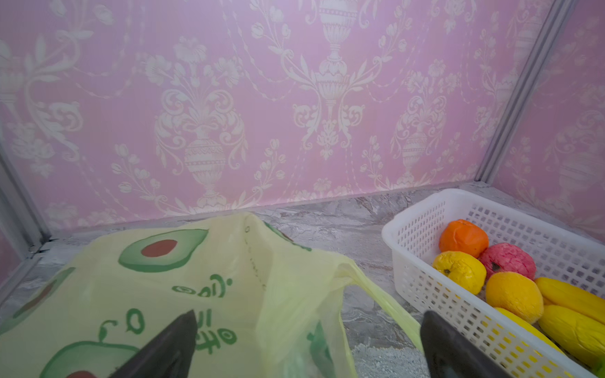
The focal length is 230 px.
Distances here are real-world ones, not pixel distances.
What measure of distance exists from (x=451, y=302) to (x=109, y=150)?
1.988 feet

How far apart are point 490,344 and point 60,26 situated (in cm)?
71.6

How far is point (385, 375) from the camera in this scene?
0.27 metres

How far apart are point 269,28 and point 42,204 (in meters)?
0.53

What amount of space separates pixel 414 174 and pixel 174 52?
2.180ft

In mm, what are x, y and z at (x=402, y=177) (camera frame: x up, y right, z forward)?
(32, 304, 697)

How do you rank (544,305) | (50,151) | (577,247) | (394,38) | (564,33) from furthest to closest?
(564,33)
(394,38)
(50,151)
(577,247)
(544,305)

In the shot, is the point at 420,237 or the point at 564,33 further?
the point at 564,33

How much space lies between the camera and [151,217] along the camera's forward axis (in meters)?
0.52

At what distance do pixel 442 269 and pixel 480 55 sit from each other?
0.56 metres

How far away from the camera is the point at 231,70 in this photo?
0.45 m

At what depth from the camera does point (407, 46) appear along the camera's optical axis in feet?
1.73

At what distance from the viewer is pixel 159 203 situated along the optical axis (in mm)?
517

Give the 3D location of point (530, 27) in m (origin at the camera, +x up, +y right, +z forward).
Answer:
(0.402, 0.605, 0.604)

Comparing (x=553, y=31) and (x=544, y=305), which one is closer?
(x=544, y=305)

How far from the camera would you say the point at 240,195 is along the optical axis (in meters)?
0.57

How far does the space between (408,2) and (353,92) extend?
0.20 meters

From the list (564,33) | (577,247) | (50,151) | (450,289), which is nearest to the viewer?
(450,289)

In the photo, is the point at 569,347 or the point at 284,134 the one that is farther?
the point at 284,134

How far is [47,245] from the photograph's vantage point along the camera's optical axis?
0.44m

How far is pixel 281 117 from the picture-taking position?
51.3cm

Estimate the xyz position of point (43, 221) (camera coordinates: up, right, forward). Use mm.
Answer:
(-60, -506, 466)

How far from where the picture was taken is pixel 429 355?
0.08 meters
